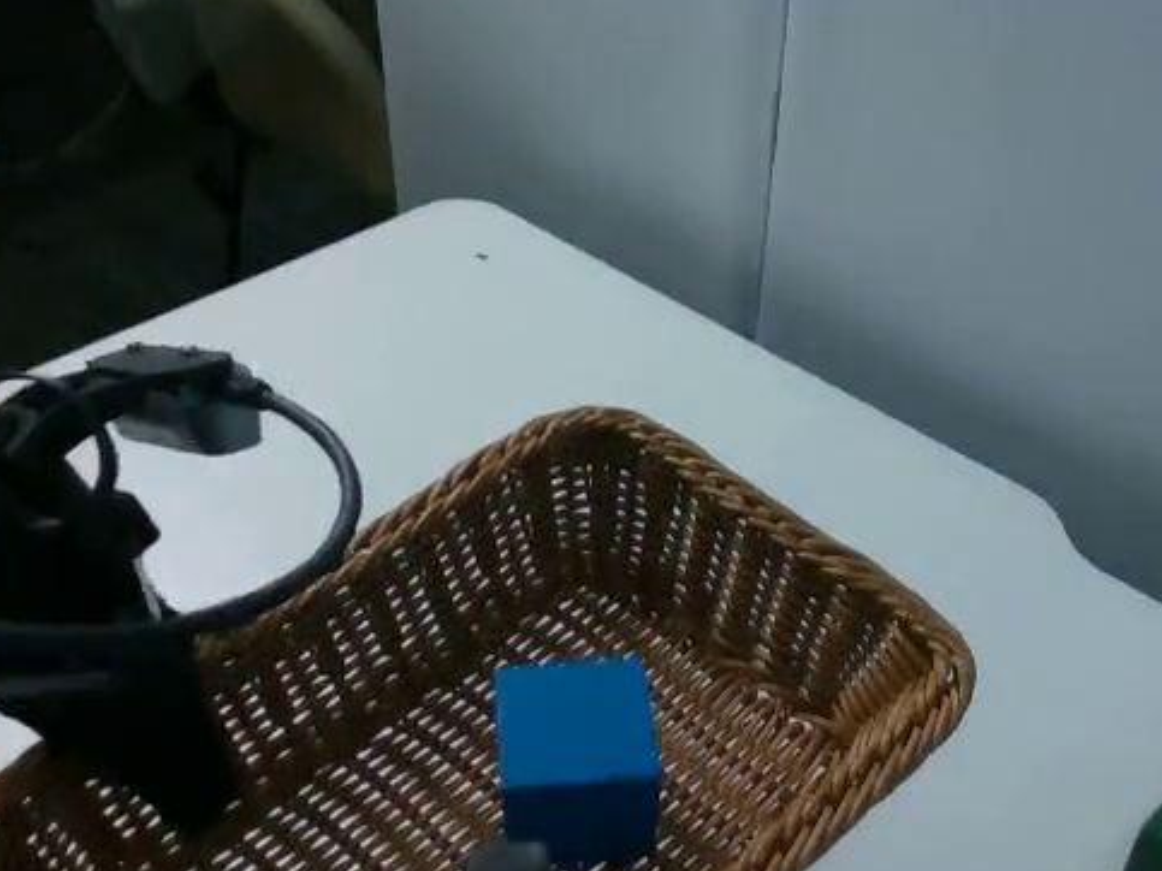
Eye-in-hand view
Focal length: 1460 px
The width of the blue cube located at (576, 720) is 5 cm.
